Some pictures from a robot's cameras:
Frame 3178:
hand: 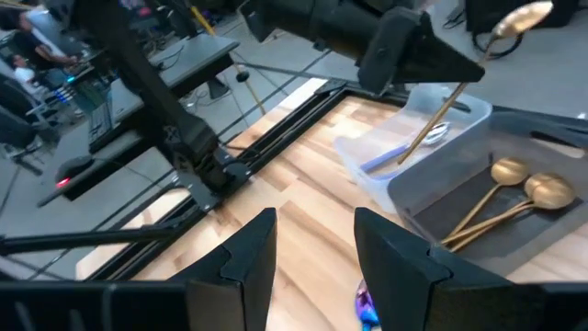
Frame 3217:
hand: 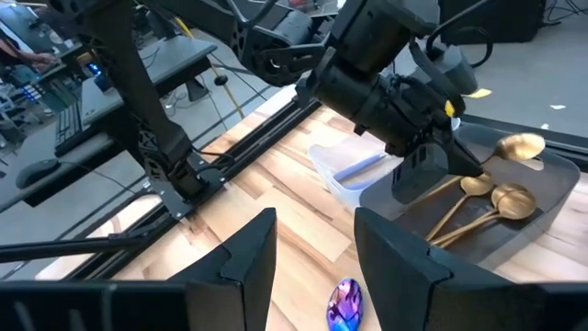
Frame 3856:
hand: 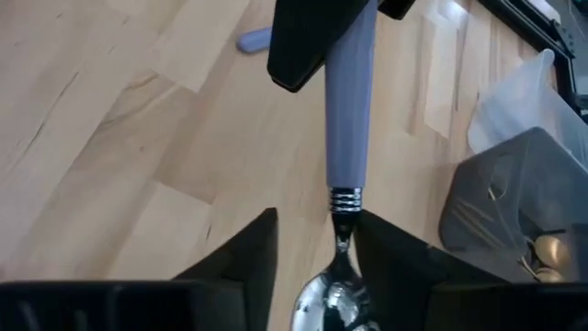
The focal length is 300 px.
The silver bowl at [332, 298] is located 3.3cm from the end effector's fingertips.
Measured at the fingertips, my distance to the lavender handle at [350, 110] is 4.0cm.
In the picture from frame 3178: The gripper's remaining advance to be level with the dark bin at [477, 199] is 26.1cm.
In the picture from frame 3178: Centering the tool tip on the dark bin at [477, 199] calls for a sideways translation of 23.9cm to the right.
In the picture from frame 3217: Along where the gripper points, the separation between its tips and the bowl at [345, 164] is 41.7cm.
